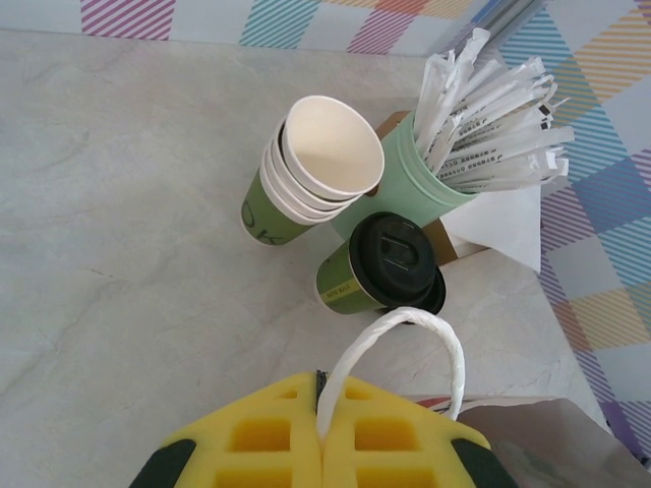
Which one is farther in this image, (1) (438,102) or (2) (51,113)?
(2) (51,113)

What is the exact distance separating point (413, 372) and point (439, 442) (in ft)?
1.40

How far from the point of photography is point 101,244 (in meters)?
0.35

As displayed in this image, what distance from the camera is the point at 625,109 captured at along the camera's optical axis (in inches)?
22.09

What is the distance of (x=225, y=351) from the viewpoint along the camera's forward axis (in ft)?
1.22

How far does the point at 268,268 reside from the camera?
42.0 centimetres

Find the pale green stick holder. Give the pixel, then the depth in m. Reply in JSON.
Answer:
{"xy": [407, 203], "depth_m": 0.391}

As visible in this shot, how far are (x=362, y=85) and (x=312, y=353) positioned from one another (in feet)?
1.31

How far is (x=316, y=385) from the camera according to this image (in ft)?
0.27

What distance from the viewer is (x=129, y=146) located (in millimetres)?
395

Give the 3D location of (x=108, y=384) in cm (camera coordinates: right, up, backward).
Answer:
(-17.0, -11.3, -31.9)

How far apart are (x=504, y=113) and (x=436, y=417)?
368 mm

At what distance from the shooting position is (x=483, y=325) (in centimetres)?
54.1

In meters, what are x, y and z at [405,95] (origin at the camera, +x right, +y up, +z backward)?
(0.137, 0.241, -0.637)

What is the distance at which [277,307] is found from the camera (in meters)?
0.41

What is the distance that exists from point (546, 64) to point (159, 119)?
1.942 feet

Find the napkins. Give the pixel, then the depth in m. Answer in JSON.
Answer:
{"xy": [509, 218], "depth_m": 0.554}

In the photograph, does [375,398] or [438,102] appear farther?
[438,102]

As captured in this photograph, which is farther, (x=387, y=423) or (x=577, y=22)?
(x=577, y=22)
